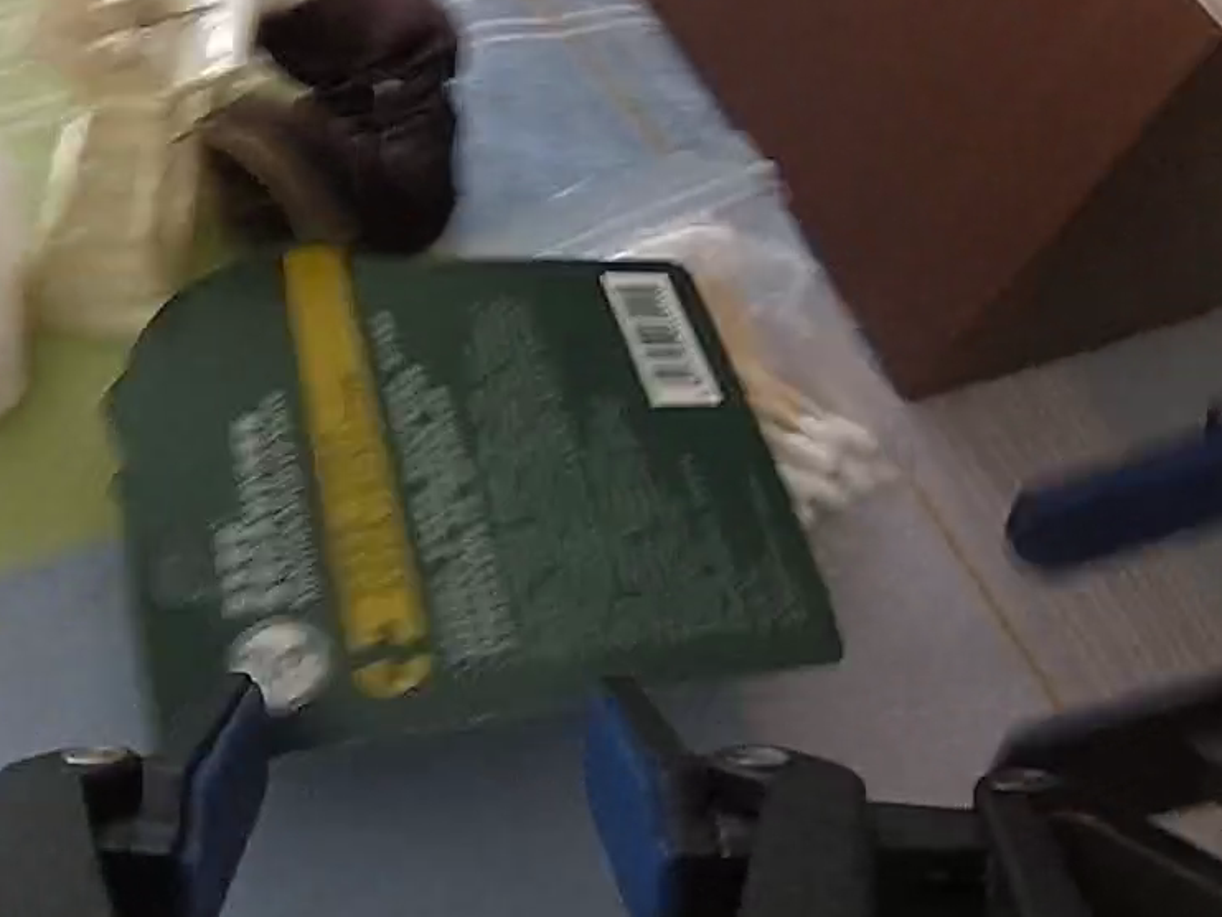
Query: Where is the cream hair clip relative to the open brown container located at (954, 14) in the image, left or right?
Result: left
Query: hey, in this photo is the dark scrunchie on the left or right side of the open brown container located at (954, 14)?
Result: left
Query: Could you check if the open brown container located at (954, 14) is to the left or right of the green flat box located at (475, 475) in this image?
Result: right
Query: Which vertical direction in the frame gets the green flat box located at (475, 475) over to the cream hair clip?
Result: up
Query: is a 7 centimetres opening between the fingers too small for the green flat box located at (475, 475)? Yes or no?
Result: yes
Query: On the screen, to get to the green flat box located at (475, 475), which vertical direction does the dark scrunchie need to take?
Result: down
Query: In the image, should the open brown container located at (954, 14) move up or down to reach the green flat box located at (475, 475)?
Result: down
